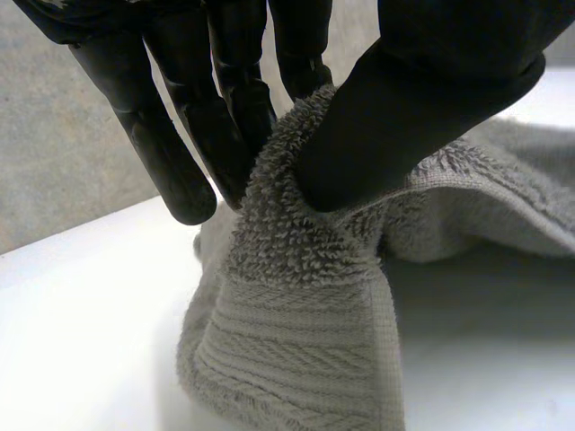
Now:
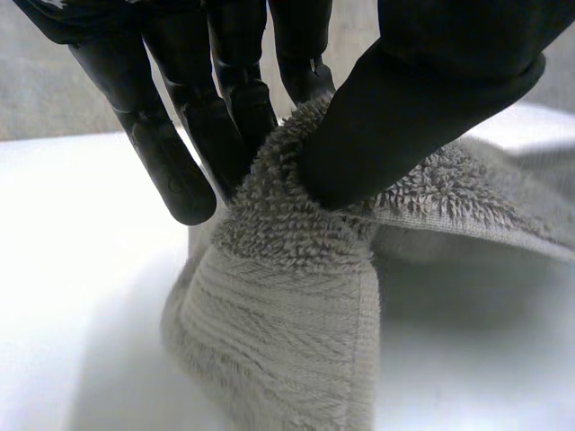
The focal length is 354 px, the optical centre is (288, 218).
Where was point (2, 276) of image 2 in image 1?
[31, 396]
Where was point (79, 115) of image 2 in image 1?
[76, 205]
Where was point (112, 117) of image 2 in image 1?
[109, 197]
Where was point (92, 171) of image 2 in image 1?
[101, 256]
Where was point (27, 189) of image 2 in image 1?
[41, 294]
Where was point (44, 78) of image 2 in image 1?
[35, 179]
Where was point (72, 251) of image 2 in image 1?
[99, 348]
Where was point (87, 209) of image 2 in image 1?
[105, 298]
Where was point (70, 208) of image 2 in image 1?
[88, 302]
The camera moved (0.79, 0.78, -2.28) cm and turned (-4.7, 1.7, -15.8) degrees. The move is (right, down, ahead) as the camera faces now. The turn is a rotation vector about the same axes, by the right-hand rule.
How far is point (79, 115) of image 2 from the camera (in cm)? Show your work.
Match in image 1: (76, 205)
Lens distortion: small
Without the rotation = (76, 205) rotated by (4.7, -1.7, 15.8) degrees = (75, 115)
Parallax in x = 75 - 79 = -4 px, too small to triangulate
Depth by eye ≈ 60.5 cm
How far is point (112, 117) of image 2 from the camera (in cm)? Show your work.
Match in image 1: (109, 197)
Lens distortion: small
Without the rotation = (109, 197) rotated by (4.7, -1.7, 15.8) degrees = (110, 116)
Parallax in x = 110 - 112 = -2 px, too small to triangulate
Depth by eye ≈ 62.2 cm
